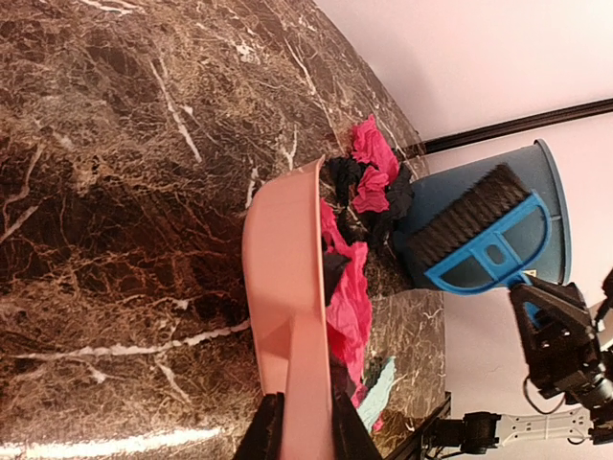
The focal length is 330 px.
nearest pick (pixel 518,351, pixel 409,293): Pixel 409,293
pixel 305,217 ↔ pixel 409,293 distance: 47.9cm
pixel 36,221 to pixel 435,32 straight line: 69.4cm
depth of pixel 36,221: 13.0cm
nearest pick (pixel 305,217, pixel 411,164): Pixel 305,217
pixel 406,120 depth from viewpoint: 76.2cm
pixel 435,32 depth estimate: 53.4cm
